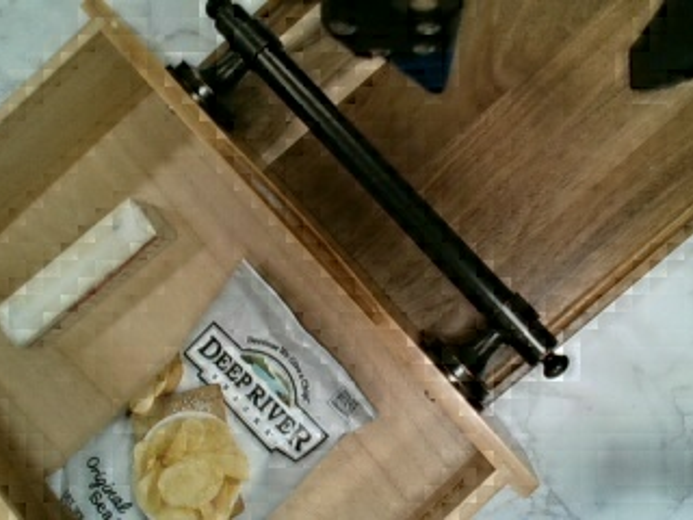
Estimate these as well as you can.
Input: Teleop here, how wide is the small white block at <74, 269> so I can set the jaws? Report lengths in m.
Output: ~0.031m.
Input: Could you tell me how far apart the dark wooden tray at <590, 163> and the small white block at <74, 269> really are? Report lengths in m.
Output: ~0.335m.
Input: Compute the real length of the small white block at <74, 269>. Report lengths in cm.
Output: ~11.2cm.
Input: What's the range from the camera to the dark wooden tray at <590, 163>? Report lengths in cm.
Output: ~44.1cm.
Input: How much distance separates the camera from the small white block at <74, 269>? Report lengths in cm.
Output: ~41.7cm.
